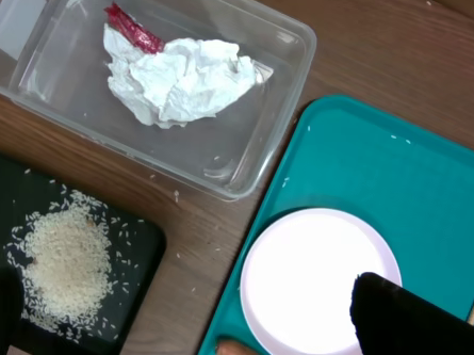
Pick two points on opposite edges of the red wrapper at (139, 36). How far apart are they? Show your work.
Actual span ≈ 8.2 cm
Edges: (104, 9), (159, 51)
Span in pixels = sqrt((159 - 104)^2 + (51 - 9)^2) = 69 px
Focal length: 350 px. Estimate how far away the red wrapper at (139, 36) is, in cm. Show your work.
Distance = focal length * actual span / span in pixels = 350 * 8.2 / 69 = 41.6 cm
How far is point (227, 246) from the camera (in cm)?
42.3
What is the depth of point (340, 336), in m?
0.410
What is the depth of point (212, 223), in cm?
42.5
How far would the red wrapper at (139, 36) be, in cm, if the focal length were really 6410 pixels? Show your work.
Distance = focal length * actual span / span in pixels = 6410 * 8.2 / 69 = 761.8 cm
